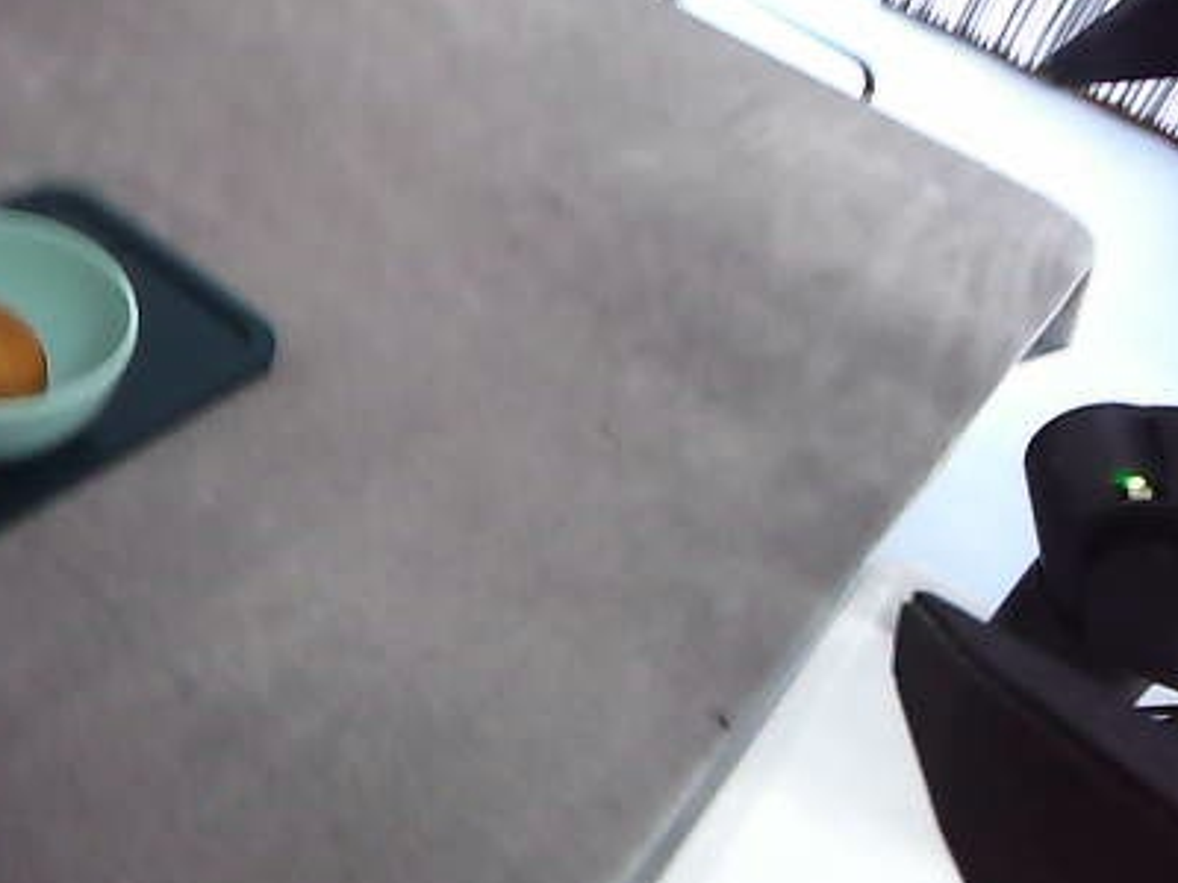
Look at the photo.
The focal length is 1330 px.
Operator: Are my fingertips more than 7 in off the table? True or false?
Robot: True.
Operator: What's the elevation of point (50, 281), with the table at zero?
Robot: 1.5 in.
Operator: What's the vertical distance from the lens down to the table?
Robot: 15.9 in.
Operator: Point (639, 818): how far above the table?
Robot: 0.0 in.
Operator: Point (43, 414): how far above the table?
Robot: 1.7 in.
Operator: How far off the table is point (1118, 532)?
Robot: 4.7 in.
